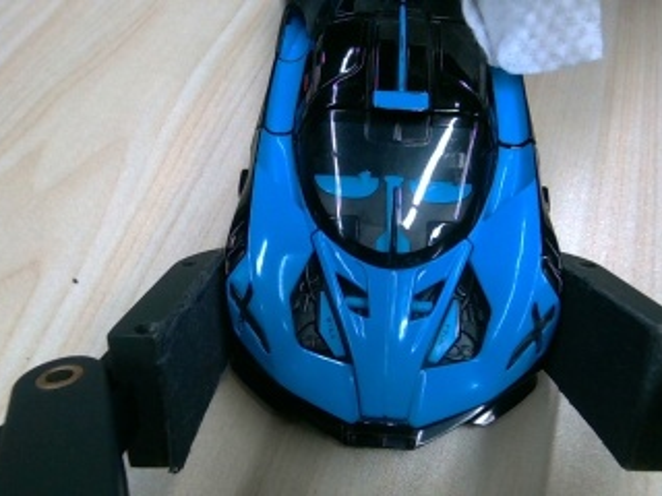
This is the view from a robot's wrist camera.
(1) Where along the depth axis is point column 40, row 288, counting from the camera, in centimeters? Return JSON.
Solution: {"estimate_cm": 11.4}
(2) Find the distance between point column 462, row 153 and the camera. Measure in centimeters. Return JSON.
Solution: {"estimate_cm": 8.3}
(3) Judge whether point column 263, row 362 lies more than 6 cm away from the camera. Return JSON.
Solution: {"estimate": true}
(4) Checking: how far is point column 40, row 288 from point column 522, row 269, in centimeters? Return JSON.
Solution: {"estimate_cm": 11.3}
